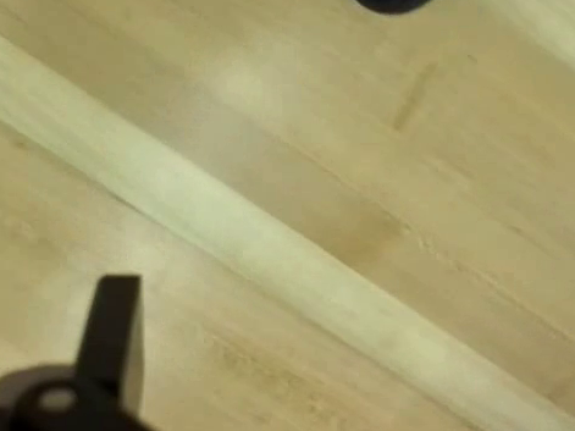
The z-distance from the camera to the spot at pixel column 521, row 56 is 31.8 cm.
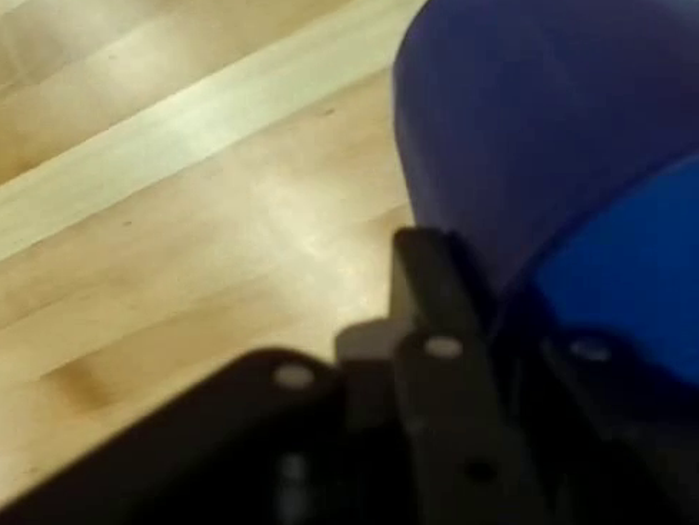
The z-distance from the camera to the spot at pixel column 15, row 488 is 44.7 cm.
